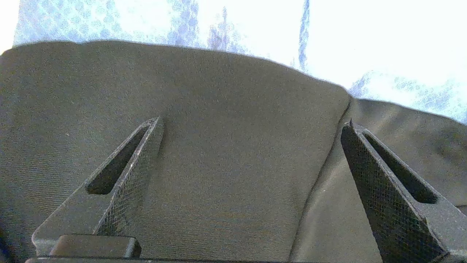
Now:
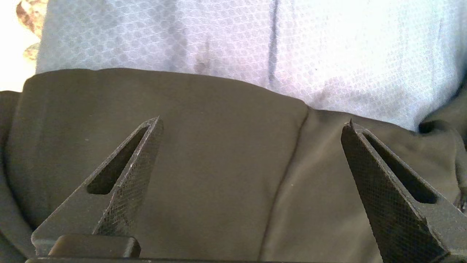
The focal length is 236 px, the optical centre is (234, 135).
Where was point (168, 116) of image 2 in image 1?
[173, 104]
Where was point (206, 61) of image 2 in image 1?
[223, 34]
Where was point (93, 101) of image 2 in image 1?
[78, 83]
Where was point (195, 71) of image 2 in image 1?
[209, 45]
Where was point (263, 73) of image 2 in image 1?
[293, 52]
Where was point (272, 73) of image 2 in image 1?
[304, 51]
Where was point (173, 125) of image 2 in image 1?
[180, 116]
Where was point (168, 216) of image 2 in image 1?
[173, 231]
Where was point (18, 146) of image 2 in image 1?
out of view
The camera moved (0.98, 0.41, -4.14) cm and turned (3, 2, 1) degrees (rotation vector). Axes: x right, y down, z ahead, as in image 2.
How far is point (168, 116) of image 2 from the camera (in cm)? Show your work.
In image 1: (173, 104)
Lens distortion: small
Without the rotation = (173, 104) rotated by (-3, -2, -1) degrees = (164, 117)
Disparity in x = 164 - 168 = -4 px, too small to triangulate
Estimated depth ≈ 18.7 cm
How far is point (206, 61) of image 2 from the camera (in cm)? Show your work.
In image 1: (223, 34)
Lens distortion: small
Without the rotation = (223, 34) rotated by (-3, -2, -1) degrees = (213, 48)
Disparity in y = 48 - 61 = -13 px
Pixels from centre = 48 - 135 = -87 px
Depth = (focal length * move down - pixels from centre * move ahead) / disparity = (236 * 0.41 - (-87) * (-4.14)) / (-13) = (96.76 - 360.18) / (-13) = -263.42 / (-13) = 20.3 cm
